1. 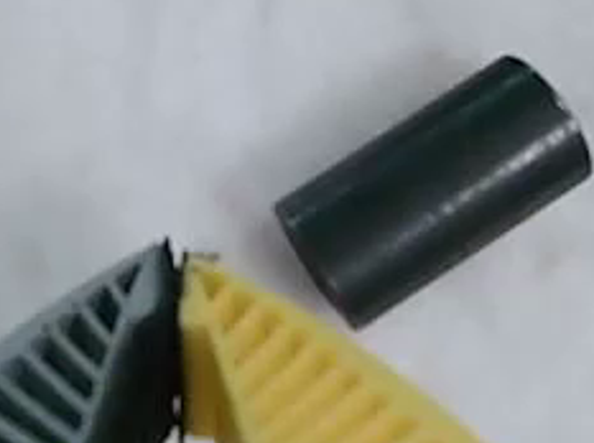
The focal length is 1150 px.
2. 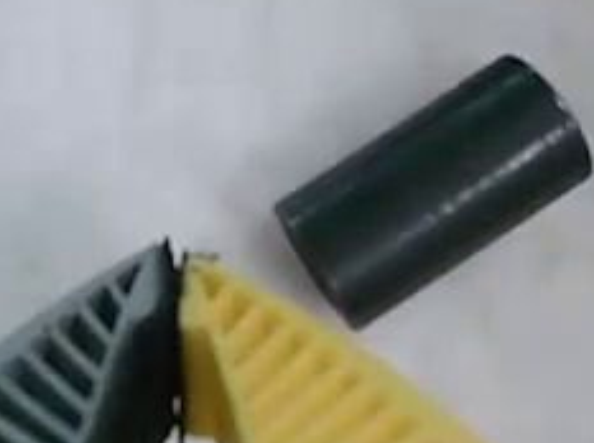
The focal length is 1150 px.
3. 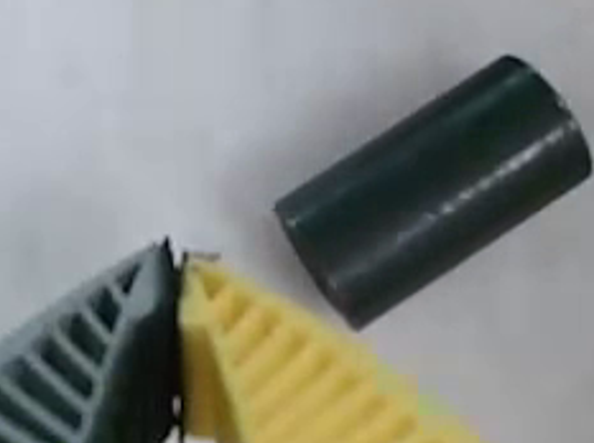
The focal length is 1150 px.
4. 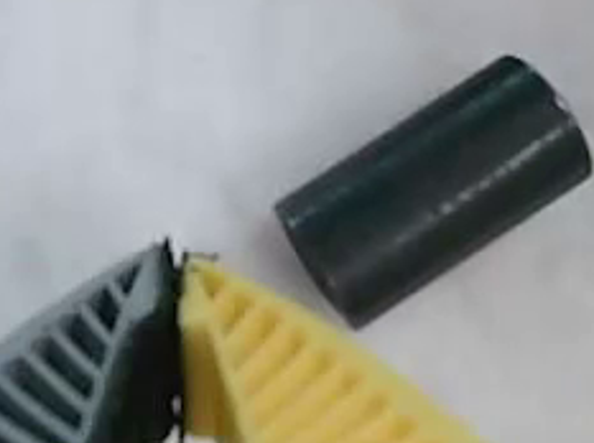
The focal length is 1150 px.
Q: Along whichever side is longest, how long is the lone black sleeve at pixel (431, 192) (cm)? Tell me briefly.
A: The length of the lone black sleeve at pixel (431, 192) is about 3.8 cm.
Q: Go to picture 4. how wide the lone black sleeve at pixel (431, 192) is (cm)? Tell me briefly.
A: The real width of the lone black sleeve at pixel (431, 192) is roughly 1.8 cm.
